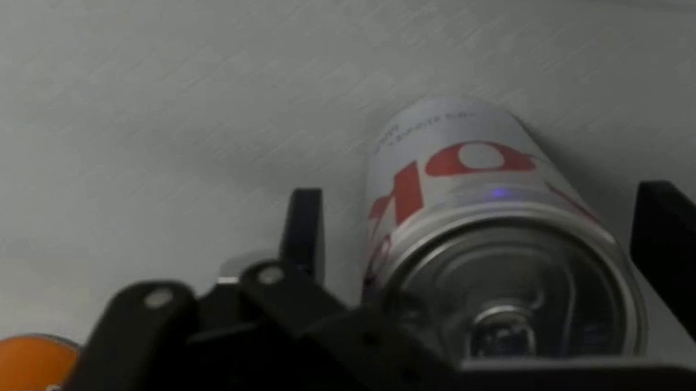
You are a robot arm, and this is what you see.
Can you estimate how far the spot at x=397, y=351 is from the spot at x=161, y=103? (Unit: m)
Just about 0.161 m.
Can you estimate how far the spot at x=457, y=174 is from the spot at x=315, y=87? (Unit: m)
Just about 0.089 m.
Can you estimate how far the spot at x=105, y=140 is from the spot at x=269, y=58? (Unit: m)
Just about 0.065 m.
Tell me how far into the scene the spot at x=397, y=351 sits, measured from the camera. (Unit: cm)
Around 9.1 cm.
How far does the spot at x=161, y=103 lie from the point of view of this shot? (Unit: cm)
The depth is 22.6 cm.
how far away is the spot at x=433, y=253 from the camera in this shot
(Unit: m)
I'd say 0.133 m.
